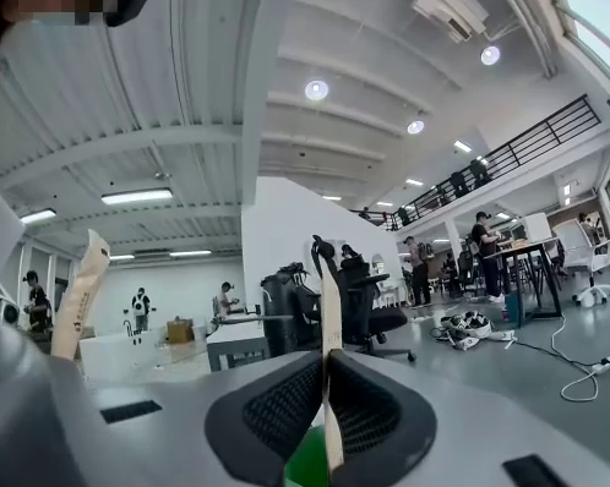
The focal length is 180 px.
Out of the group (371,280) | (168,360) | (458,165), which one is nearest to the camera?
(371,280)

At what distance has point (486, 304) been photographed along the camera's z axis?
202.1 cm

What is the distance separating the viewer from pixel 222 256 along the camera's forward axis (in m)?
5.589

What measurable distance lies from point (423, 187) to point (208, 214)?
8.562m

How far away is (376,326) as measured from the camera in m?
1.090

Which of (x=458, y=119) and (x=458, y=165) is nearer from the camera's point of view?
(x=458, y=119)

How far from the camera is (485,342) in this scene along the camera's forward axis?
3.256ft

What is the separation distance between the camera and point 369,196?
8.350 meters

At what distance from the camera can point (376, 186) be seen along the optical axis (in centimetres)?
789.9

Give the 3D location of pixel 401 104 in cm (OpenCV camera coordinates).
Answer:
(293.1, -457.6, 479.4)

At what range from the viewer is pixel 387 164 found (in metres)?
7.095

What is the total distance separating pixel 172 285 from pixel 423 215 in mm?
8272

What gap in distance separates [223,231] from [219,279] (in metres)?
1.554

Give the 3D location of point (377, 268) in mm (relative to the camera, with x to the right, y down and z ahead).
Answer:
(1795, 611, 4316)

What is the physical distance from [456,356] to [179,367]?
388.7 centimetres

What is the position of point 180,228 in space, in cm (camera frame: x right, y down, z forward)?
(-303.5, -41.1, 418.8)

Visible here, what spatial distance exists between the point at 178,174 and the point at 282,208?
200.1 cm

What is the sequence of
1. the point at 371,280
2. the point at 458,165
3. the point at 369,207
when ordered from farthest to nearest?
the point at 369,207, the point at 458,165, the point at 371,280

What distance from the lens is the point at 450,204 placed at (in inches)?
179.15

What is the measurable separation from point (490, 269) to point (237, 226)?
5336mm

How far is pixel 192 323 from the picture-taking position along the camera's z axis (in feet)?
16.143

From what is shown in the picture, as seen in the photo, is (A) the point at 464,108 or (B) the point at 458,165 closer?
(A) the point at 464,108

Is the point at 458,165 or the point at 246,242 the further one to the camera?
the point at 458,165
